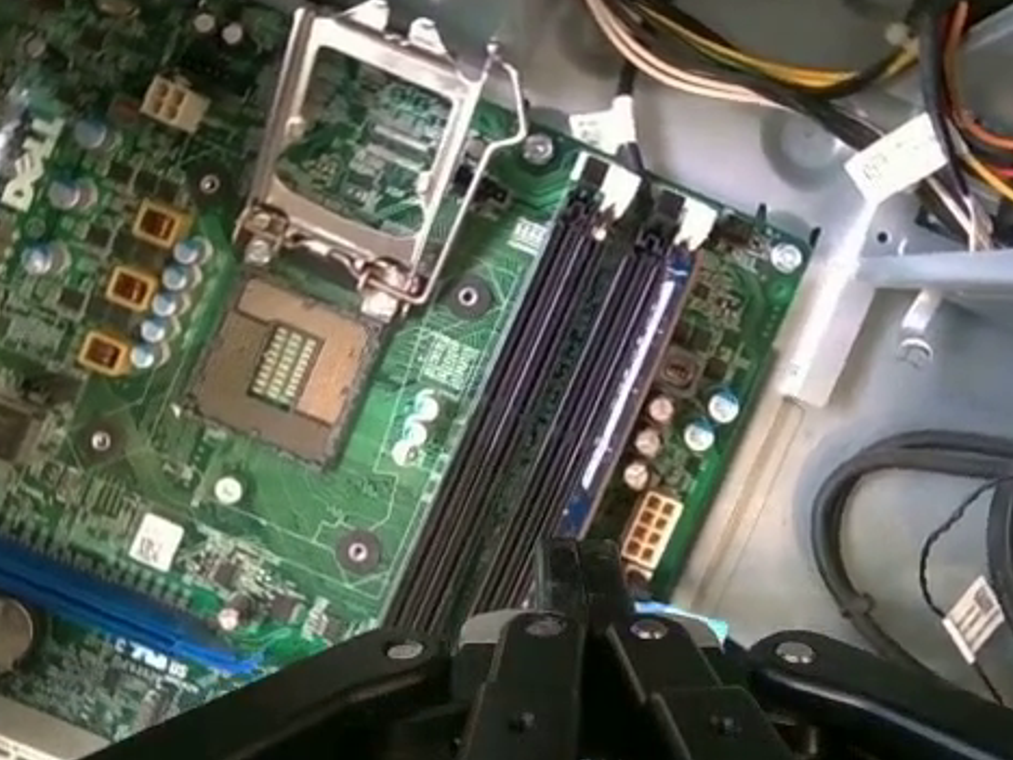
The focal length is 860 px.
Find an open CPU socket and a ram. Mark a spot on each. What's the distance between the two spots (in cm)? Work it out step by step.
Open CPU socket: pixel (291, 358), depth: about 22.7 cm
Ram: pixel (620, 362), depth: about 22.3 cm
Gap across the image: about 8.7 cm
Depth gap = 22.7 - 22.3 = 0.4 cm
Straight-line distance = sqrt(gap across the image^2 + depth gap^2) = sqrt(8.7^2 + 0.4^2) = 8.7 cm
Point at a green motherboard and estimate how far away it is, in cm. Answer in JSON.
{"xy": [63, 315], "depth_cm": 22.7}
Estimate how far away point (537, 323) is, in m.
0.223
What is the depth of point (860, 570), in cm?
24.6
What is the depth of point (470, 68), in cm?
20.2
